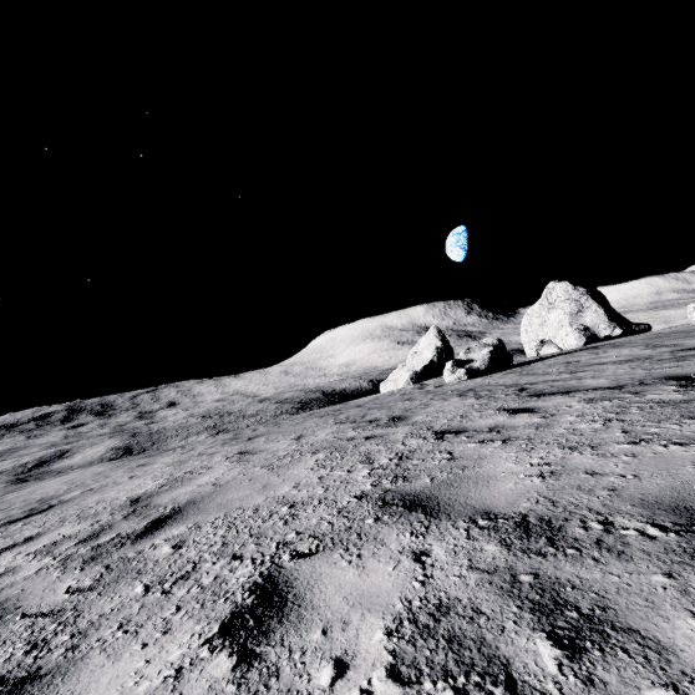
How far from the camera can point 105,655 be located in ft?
5.68

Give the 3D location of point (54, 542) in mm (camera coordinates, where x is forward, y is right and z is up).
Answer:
(3987, -2848, -1917)

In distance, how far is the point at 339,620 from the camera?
5.05 ft

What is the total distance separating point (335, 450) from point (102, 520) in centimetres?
271

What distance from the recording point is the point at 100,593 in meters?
2.40

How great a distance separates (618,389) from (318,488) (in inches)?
154

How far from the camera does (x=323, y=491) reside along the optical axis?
3.40 m

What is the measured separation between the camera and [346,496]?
3089 millimetres

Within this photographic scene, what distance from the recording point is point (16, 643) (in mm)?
2037

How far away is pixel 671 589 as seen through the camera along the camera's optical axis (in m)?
1.24

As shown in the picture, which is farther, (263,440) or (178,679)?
(263,440)

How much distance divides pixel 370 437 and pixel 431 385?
9.84 metres

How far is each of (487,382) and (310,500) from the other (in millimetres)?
8519

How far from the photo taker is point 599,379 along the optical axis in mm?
6173

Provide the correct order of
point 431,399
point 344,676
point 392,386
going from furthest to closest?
1. point 392,386
2. point 431,399
3. point 344,676

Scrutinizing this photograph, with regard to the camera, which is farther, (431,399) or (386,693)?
(431,399)

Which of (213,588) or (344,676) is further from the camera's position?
(213,588)

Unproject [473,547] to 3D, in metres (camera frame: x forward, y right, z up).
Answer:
(1.82, 0.59, -0.93)

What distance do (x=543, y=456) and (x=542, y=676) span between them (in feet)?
6.73

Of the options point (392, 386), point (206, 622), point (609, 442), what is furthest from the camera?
point (392, 386)

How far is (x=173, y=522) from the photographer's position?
3.59 m

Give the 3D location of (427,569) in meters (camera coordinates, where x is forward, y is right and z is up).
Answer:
(1.73, 0.36, -0.98)

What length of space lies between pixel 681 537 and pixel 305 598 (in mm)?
1546
